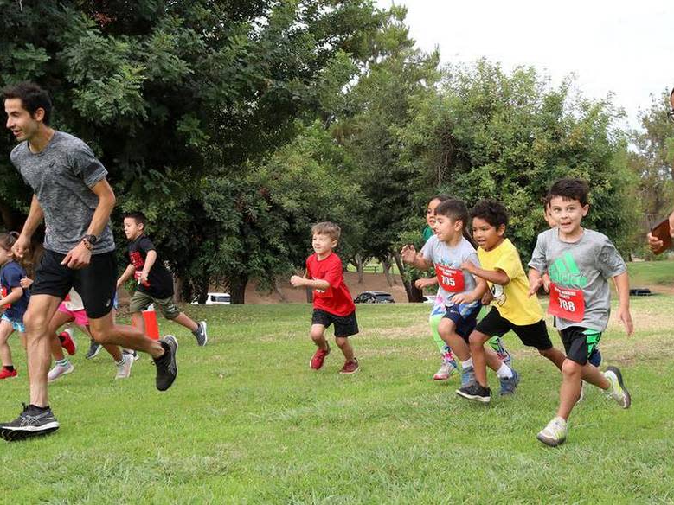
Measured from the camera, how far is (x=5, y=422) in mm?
5787

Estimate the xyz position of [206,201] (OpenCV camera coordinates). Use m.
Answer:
(-4.43, -1.73, 27.13)

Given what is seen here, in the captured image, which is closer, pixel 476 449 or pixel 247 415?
pixel 476 449

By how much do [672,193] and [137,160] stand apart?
3869 centimetres

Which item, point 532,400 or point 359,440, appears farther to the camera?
point 532,400

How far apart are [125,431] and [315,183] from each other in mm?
24567

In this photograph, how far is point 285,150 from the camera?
29644 mm

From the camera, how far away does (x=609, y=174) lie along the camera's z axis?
27.8 meters

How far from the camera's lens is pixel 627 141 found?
30.2 metres

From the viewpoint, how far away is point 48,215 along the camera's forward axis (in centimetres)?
578

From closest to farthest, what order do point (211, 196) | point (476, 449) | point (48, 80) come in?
point (476, 449)
point (48, 80)
point (211, 196)

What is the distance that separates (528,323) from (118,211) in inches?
742

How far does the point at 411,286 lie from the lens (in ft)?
111

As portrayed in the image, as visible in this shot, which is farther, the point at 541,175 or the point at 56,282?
the point at 541,175

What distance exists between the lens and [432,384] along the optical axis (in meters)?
7.15

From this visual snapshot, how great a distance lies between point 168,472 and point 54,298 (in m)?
1.98

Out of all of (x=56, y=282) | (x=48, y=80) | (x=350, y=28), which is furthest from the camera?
(x=350, y=28)

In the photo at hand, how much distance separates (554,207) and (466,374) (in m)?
1.62

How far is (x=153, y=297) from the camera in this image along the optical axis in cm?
981

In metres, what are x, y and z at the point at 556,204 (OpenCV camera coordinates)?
(1.59, -0.35, 5.59)

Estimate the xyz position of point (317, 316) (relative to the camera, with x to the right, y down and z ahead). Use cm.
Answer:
(-20, 68, 826)

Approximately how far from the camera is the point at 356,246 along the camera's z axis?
32779mm

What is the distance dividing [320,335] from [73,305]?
2.79 m
